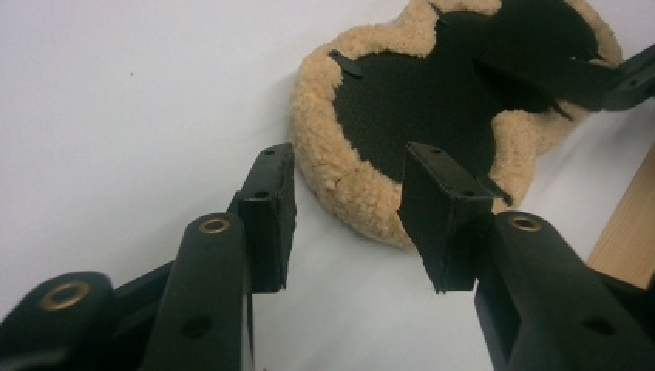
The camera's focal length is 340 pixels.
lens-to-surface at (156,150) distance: 15.4 cm
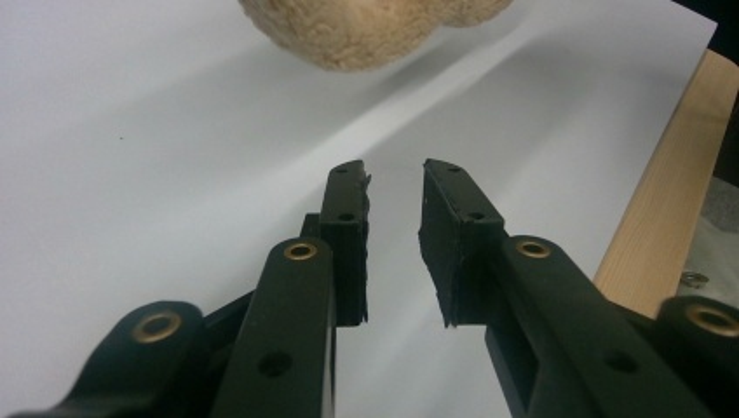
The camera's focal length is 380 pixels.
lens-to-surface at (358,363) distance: 15.3 cm
